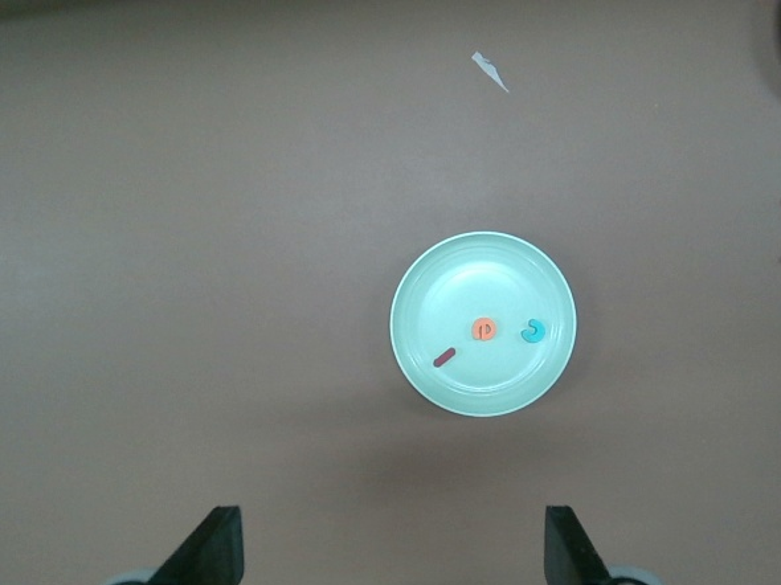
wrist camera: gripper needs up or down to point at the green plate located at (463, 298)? up
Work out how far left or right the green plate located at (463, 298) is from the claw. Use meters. 0.049 metres right
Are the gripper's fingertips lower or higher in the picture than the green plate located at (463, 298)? lower
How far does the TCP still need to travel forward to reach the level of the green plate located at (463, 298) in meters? around 0.402 metres
